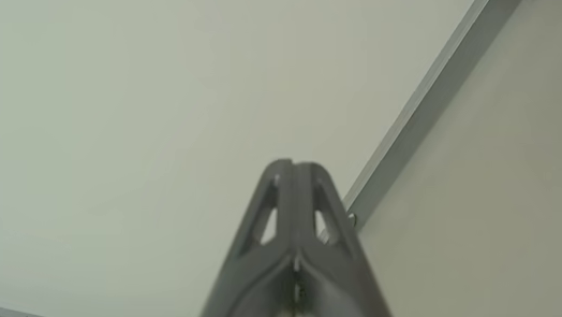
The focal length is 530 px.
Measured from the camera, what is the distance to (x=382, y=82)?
0.75 meters

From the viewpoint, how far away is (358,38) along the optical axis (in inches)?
27.97

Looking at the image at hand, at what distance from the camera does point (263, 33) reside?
681 mm

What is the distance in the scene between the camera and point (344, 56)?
721 millimetres

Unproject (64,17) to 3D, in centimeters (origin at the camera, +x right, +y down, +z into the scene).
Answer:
(-25.1, -16.4, 60.5)

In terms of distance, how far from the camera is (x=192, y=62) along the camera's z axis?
67.6 centimetres

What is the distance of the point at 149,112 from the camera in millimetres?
690

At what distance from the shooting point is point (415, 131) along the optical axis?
32.17 inches

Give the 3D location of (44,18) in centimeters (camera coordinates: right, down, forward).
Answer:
(-27.3, -16.2, 60.1)

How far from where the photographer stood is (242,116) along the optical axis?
735 mm

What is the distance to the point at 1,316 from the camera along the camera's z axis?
812mm

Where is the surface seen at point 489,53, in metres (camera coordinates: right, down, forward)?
(0.300, -0.150, 0.747)
